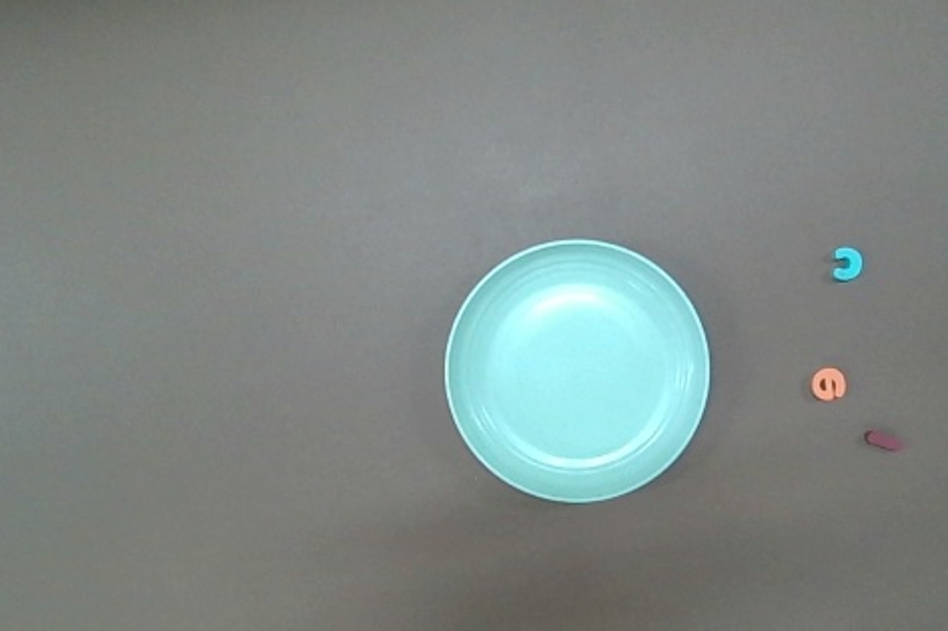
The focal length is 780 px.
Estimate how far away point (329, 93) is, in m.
0.58
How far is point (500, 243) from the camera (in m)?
0.59
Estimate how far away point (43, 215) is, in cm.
59.3
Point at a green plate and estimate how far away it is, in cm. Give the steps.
Pixel: (578, 359)
Edge pixels: (445, 371), (708, 371)
Apparent size = 708 - 445 = 263 px
Actual size: about 19.6 cm
Depth = focal length * actual size / apparent size = 780 * 19.6 / 263 = 58.1 cm
